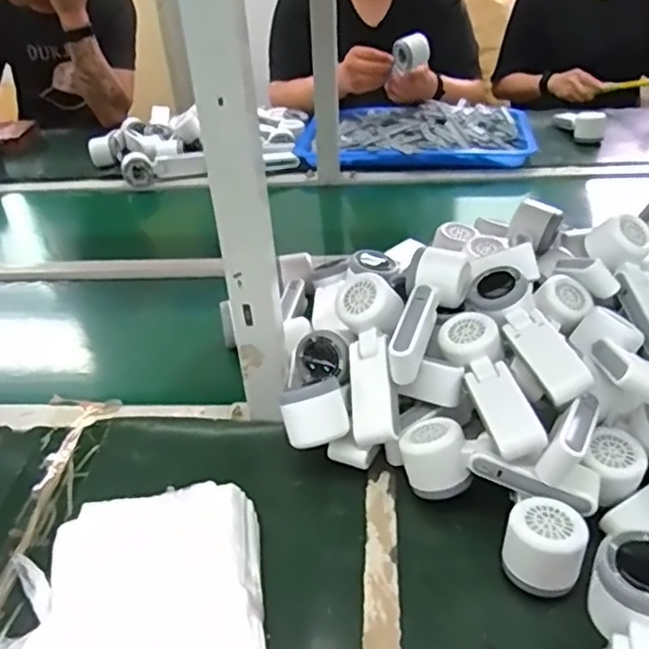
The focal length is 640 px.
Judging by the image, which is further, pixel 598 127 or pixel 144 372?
pixel 144 372

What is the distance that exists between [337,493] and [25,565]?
263 millimetres

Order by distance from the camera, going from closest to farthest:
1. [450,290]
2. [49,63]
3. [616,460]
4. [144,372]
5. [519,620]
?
[519,620] < [616,460] < [450,290] < [49,63] < [144,372]

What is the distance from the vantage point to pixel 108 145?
4.499 ft

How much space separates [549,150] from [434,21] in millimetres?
507

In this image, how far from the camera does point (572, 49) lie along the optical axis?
1.70 m

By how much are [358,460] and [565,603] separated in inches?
8.00

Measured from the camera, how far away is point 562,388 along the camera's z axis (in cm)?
54.9

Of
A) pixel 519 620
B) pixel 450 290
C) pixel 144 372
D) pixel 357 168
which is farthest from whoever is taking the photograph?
pixel 144 372

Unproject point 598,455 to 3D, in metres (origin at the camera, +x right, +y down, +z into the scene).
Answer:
(0.234, 0.112, 0.549)

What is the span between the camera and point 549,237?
0.79 metres

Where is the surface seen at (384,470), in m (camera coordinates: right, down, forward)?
(0.057, 0.139, 0.611)

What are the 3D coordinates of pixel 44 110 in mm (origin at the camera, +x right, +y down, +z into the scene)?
(-764, -584, 1754)

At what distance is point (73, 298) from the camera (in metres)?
2.36

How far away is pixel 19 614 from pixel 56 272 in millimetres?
613

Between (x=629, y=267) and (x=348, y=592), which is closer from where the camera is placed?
(x=348, y=592)

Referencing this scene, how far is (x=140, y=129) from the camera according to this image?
56.71 inches

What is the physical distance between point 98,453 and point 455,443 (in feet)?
1.15

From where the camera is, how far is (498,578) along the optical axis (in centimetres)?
52.0

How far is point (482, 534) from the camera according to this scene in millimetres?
552

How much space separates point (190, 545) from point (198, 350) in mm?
2066

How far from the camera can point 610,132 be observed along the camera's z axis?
1.34 m

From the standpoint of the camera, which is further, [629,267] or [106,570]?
[629,267]
